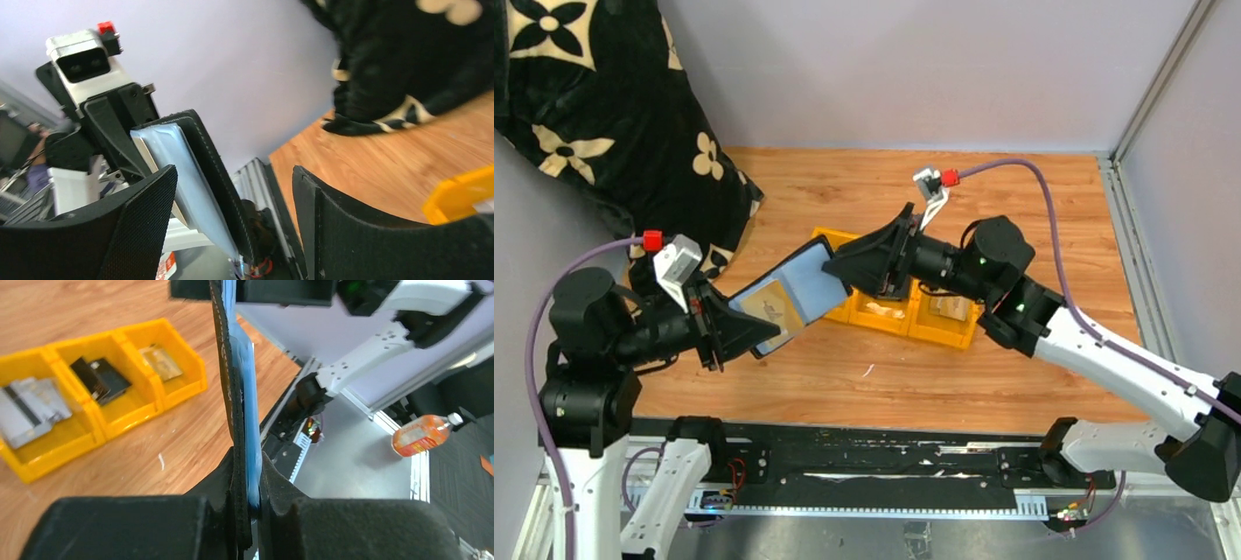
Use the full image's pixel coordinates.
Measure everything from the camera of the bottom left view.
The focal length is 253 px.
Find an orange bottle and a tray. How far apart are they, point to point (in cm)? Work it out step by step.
Orange bottle: pixel (422, 434), depth ≈ 77.8 cm
Tray: pixel (111, 433), depth ≈ 43.2 cm
Gap across the image ≈ 77.5 cm
Depth gap = 77.8 − 43.2 = 34.6 cm
Total distance = √(gap across the image² + depth gap²) = √(77.5² + 34.6²) = 84.9 cm
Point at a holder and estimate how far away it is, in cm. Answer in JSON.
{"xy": [239, 397], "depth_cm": 9.4}
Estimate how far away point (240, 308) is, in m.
0.908
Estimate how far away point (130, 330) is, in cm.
50.6
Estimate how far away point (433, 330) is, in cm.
44.2
